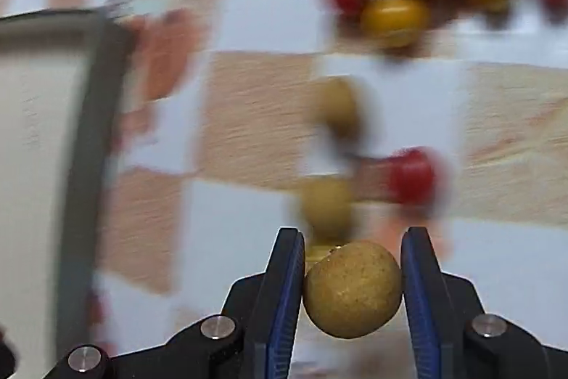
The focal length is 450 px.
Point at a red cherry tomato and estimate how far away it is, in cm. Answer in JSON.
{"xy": [411, 167], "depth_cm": 16.6}
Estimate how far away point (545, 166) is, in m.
0.168
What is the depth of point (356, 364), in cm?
17.6
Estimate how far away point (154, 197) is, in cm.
22.2
